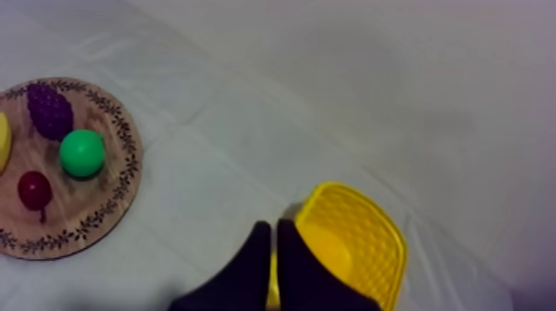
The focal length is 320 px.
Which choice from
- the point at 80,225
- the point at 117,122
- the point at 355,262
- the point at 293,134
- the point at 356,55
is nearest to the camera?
the point at 80,225

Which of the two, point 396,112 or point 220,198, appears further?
point 396,112

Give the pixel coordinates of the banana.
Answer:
(2, 136)

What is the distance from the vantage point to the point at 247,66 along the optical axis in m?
0.63

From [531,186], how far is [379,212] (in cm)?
38.9

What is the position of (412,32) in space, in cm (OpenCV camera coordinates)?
(21.3, -21.1, 49.0)

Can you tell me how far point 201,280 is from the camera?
1.271 feet

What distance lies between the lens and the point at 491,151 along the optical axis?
0.54 meters

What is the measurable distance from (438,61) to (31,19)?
0.80 m

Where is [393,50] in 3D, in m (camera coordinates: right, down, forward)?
(0.186, -0.185, 0.520)

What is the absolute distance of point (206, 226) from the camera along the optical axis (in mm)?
433

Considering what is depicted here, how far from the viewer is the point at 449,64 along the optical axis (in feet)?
1.62

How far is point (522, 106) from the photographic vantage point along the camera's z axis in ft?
1.55

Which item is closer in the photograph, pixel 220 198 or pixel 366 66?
pixel 220 198

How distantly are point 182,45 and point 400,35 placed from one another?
0.42 meters

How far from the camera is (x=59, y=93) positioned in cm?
38.4

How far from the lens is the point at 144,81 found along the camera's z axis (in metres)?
0.52

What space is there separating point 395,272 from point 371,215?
0.10 meters

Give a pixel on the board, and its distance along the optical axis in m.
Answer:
(87, 210), 0.355 m
